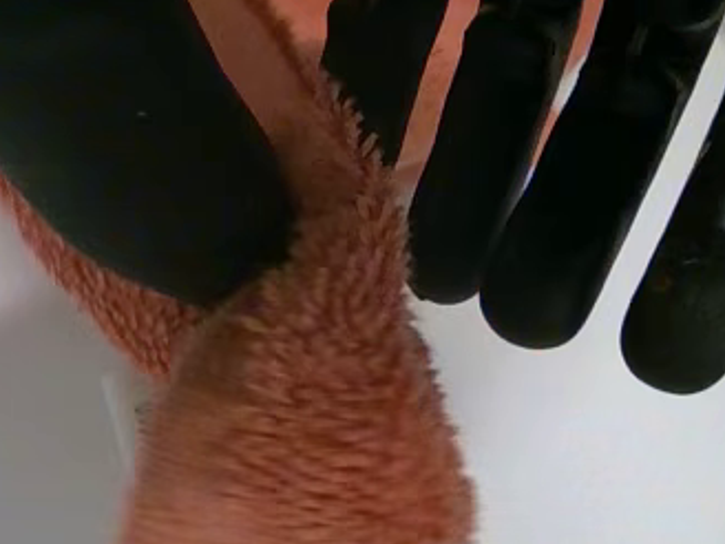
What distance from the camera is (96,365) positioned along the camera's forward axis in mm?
208

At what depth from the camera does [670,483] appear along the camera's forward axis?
316 millimetres

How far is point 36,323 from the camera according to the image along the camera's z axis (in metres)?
0.20

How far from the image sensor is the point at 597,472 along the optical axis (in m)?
0.29

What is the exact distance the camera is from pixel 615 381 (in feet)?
1.08
